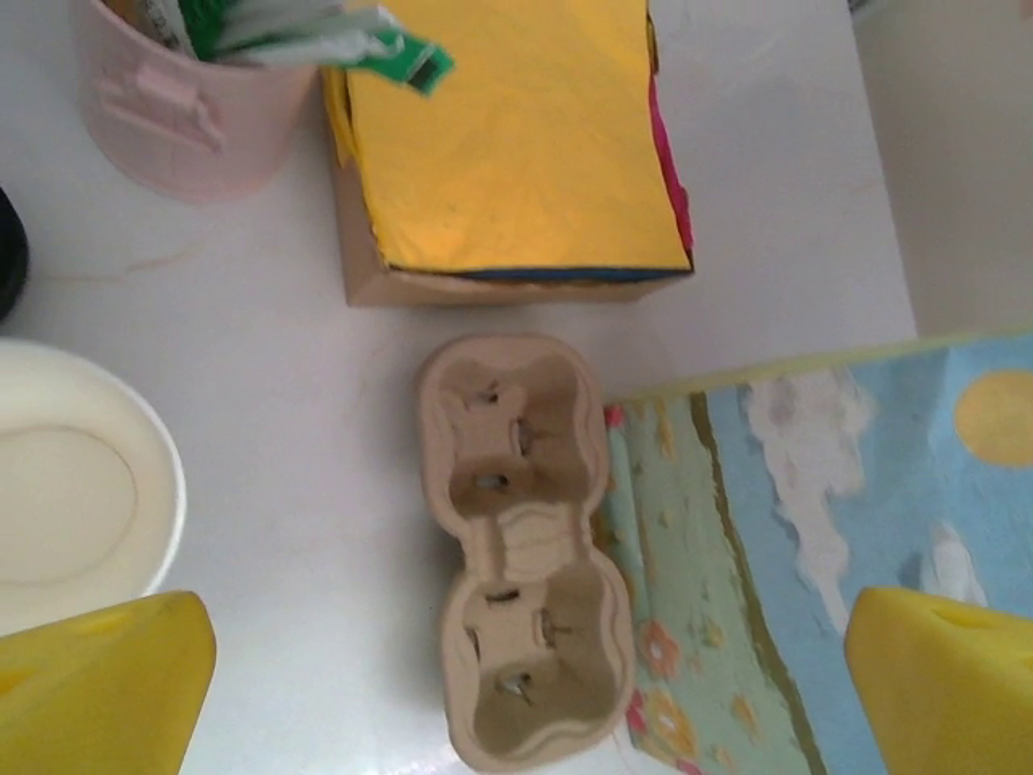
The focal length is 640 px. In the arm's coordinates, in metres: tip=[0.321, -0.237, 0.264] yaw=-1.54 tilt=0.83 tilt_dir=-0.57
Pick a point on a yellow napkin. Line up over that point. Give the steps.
Yellow napkin: pixel (522, 168)
Going straight down, the gripper lands at: (259, 553)
Gap right in the picture ≈ 0.112 m
Gap up in the picture ≈ 0.202 m
Picture right, in the arm's axes = (cos(yaw), sin(yaw)) = (cos(-1.54), sin(-1.54)) = (0.031, -1.000)
Picture up, in the arm's axes = (-sin(yaw), cos(yaw)) = (1.000, 0.031)
Move = gap right × picture right + gap up × picture up = 0.112 × (0.031, -1.000) + 0.202 × (1.000, 0.031) = (0.205, -0.106) m
Goal = tip + move = (0.321, -0.237) + (0.205, -0.106) = (0.526, -0.343) m
Distance to move = √(0.205² + (-0.106)²) = 0.231 m
Lined up to begin with (within 0.02 m)? 0.231 ≥ 0.02, so no
